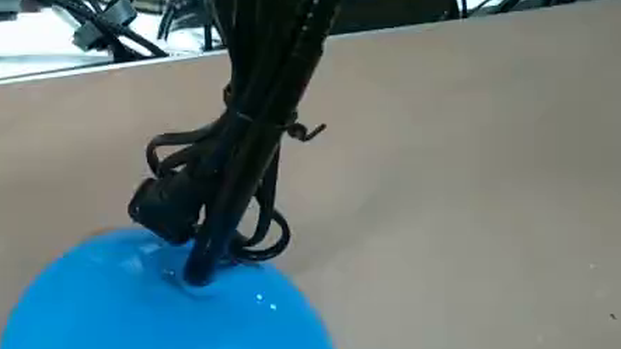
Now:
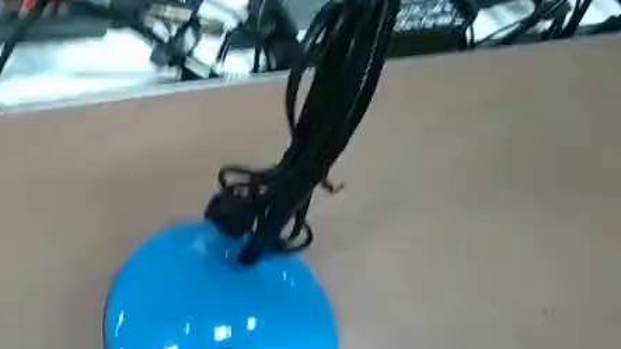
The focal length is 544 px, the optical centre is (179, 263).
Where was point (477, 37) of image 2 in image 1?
[469, 5]
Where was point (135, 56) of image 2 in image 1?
[54, 37]
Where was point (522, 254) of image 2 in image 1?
[567, 246]
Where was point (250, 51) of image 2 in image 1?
[199, 27]
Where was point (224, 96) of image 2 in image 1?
[167, 72]
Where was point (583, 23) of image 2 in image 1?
out of view
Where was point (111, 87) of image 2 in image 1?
[22, 73]
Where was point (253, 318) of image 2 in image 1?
out of view
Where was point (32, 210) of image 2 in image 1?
out of view
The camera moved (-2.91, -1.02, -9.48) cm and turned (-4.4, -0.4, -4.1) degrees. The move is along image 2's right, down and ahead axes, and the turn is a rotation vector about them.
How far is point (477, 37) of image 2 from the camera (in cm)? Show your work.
In image 1: (469, 5)
Lens distortion: small
Corrected for the turn = (469, 5) rotated by (4.4, 0.4, 4.1) degrees = (506, -26)
Disparity in y = -26 - 37 = -63 px
Pixels from centre = -26 - 263 = -289 px
Depth = (focal length · move down - pixels from centre · move ahead) / disparity = (544 · (-1.02) - (-289) · (-9.48)) / (-63) = (-554.88 - 2739.72) / (-63) = -3294.6 / (-63) = 52.3 cm
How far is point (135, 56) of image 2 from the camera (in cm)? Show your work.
In image 1: (54, 37)
Lens distortion: small
Corrected for the turn = (54, 37) rotated by (4.4, 0.4, 4.1) degrees = (72, -22)
Disparity in y = -22 - 56 = -78 px
Pixels from centre = -22 - 263 = -285 px
Depth = (focal length · move down - pixels from centre · move ahead) / disparity = (544 · (-1.02) - (-285) · (-9.48)) / (-78) = (-554.88 - 2701.8) / (-78) = -3256.68 / (-78) = 41.8 cm
